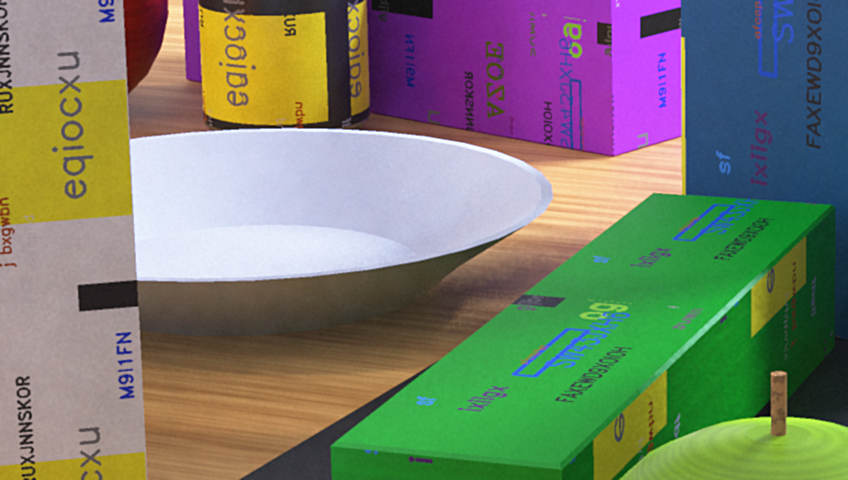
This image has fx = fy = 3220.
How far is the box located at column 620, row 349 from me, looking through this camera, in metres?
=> approx. 0.664 metres
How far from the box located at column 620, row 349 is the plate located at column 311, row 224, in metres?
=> approx. 0.247 metres
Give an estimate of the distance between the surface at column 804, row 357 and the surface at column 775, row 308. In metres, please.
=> approx. 0.032 metres
